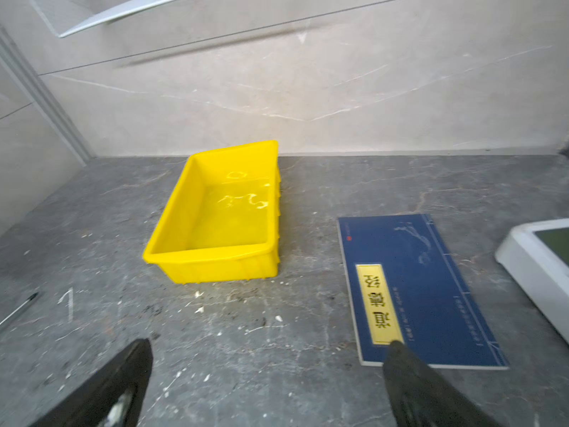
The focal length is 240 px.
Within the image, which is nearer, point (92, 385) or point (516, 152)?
point (92, 385)

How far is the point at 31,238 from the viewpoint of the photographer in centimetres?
50.0

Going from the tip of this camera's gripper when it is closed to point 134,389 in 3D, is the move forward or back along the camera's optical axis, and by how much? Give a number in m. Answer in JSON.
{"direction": "back", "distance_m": 0.017}

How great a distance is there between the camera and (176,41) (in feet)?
1.540

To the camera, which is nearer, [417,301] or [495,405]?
[495,405]

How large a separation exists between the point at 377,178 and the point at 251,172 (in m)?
0.240

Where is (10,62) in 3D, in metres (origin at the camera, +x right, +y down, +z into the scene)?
(-0.714, -0.369, 0.570)

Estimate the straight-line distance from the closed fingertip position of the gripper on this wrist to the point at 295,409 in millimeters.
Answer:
197

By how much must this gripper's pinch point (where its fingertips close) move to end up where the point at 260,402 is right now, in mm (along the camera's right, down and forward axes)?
(-19, 133, 153)

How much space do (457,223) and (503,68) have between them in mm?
235

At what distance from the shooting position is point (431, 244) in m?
0.330

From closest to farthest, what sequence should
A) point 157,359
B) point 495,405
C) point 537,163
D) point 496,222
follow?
point 495,405 < point 157,359 < point 496,222 < point 537,163

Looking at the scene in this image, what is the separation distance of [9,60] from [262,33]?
691mm

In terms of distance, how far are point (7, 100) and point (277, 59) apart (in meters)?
0.733

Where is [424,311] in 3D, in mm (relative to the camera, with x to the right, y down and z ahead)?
(152, 101, 274)

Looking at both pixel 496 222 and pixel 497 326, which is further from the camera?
pixel 496 222

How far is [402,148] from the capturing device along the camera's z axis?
0.500 meters

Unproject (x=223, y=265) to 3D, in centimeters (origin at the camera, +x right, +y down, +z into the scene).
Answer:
(-8.3, 6.5, 31.4)

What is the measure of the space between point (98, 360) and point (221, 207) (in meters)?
0.275

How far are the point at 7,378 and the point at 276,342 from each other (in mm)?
374

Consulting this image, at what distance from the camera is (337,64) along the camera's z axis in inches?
16.95

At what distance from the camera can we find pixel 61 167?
2.309ft

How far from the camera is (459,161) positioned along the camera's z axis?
443 mm

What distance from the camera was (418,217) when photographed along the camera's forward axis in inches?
14.27

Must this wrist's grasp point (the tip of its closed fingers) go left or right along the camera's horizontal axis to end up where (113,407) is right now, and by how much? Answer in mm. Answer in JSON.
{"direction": "left", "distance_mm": 43}

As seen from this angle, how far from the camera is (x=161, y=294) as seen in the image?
350mm

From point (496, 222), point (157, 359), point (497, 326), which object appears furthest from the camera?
point (496, 222)
